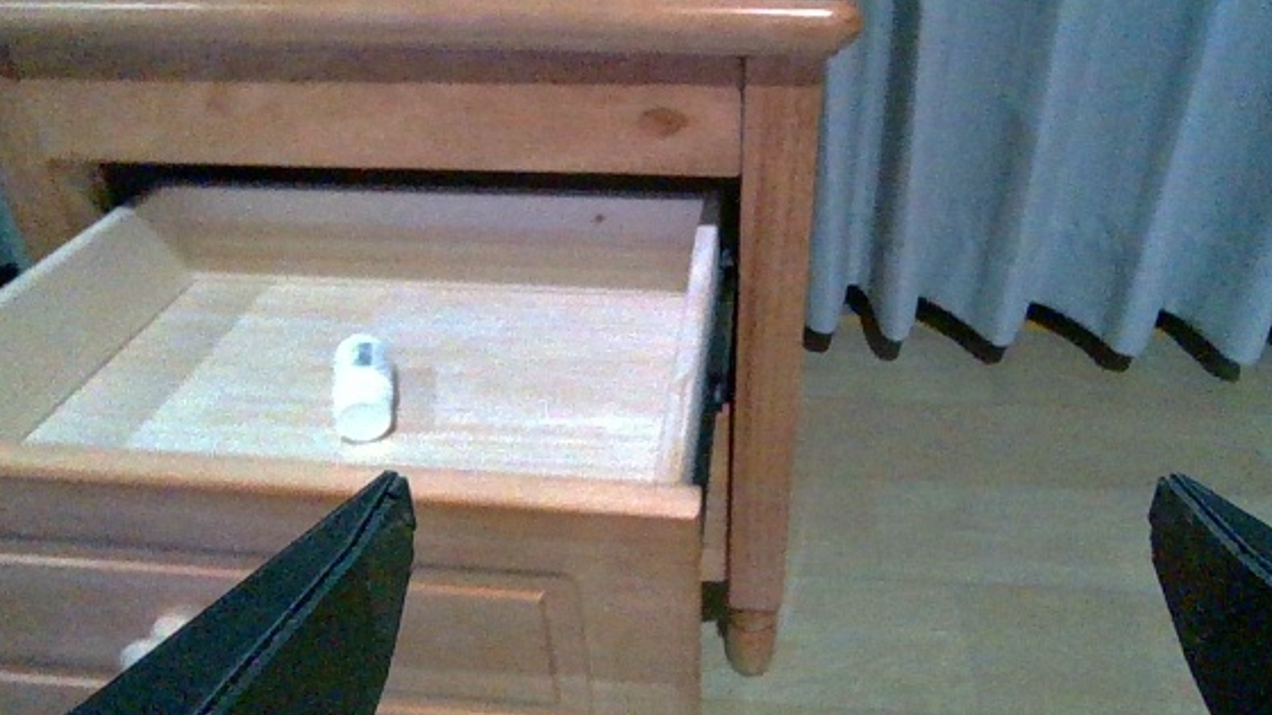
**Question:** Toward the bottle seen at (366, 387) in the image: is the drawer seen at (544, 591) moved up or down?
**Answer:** Up.

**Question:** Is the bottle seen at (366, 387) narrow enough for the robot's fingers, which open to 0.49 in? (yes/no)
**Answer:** No.

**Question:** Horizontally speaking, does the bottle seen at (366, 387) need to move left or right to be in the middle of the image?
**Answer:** Right.

